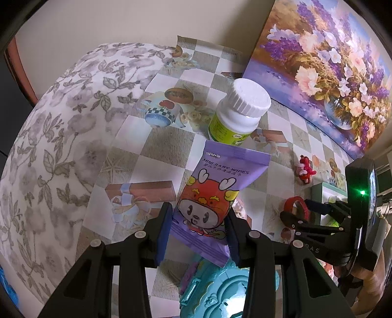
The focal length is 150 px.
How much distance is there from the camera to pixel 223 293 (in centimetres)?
8.3

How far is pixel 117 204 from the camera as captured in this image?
173 mm

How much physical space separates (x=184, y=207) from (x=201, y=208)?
0.55 inches

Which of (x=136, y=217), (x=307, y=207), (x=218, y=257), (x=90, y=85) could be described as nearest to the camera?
(x=218, y=257)

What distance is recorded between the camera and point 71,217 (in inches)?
5.88

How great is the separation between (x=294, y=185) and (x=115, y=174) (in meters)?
0.299

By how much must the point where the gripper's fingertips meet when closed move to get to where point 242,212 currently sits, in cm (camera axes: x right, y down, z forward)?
(6.0, 2.2, 4.7)

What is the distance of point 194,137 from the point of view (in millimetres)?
227

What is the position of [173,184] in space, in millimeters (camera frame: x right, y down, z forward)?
(-28, 22, 197)

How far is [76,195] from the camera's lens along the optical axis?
16.2 centimetres

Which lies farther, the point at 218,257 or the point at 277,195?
the point at 277,195

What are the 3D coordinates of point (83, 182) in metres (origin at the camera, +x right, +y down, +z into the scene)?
(-0.160, 0.020, 0.171)

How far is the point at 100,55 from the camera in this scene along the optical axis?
0.896 feet

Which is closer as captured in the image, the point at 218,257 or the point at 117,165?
the point at 218,257

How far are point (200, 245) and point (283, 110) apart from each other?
0.352 m

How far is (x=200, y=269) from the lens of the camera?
10.0cm

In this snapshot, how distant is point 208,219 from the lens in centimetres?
9.7

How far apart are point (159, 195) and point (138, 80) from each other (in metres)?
0.230

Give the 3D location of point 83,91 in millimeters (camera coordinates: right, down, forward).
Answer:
(-239, -163, 222)

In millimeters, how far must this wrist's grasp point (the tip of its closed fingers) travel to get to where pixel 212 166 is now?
45

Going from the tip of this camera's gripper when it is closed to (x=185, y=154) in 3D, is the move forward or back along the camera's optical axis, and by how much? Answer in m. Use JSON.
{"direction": "forward", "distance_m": 0.084}

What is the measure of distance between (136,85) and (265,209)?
0.323m

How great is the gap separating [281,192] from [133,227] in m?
0.235

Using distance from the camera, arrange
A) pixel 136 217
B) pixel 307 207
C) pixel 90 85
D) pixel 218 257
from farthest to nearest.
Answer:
1. pixel 90 85
2. pixel 307 207
3. pixel 136 217
4. pixel 218 257

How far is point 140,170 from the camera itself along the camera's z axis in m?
0.194

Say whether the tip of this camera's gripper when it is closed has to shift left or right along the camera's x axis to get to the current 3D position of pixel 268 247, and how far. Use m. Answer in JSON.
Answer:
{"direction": "right", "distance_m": 0.037}

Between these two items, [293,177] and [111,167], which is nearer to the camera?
[111,167]
